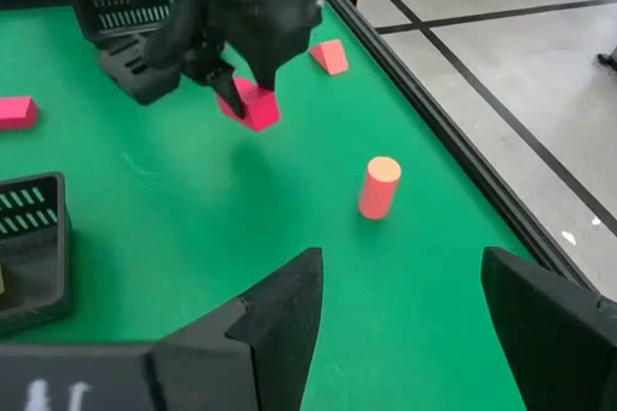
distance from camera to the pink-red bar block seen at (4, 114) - 370 millimeters
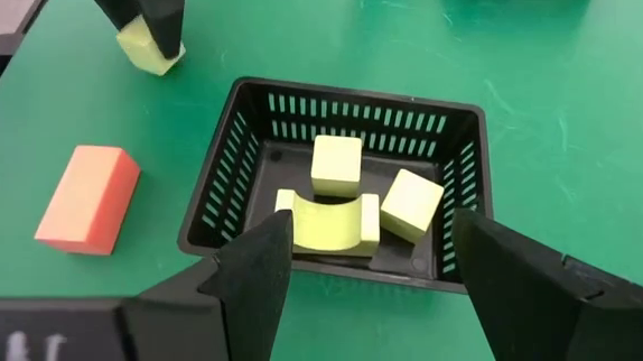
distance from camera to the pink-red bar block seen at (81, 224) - 199 millimeters
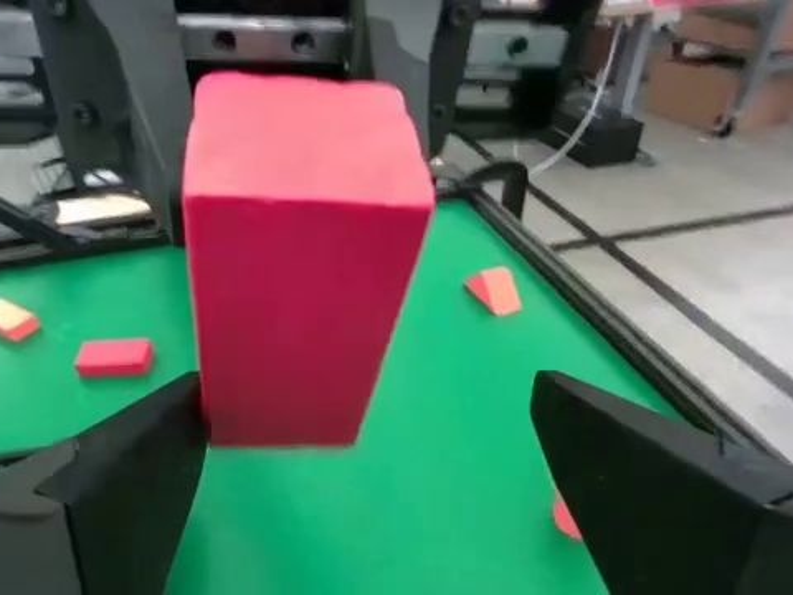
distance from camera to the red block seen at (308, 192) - 61 millimeters
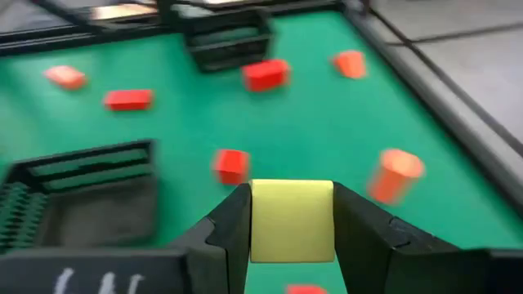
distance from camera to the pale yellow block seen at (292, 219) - 91 millimeters
